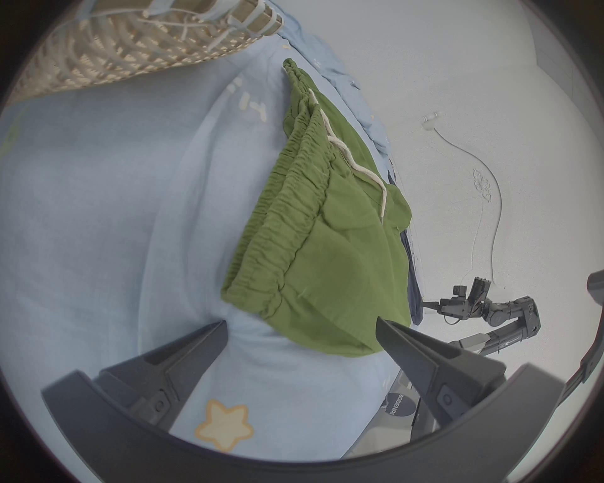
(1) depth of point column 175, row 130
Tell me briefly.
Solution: It's about 0.069 meters away.
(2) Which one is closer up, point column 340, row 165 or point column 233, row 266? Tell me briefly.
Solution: Pretty sure it's point column 233, row 266.
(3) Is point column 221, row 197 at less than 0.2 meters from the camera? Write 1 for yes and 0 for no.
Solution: 1
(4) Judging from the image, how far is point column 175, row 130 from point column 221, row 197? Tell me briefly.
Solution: 0.052 meters or so.
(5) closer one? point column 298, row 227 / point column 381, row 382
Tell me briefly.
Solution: Point column 298, row 227 is closer.
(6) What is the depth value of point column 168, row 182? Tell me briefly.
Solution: I'd say 0.066 meters.
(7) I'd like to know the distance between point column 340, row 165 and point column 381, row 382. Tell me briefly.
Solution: Estimated: 0.329 meters.
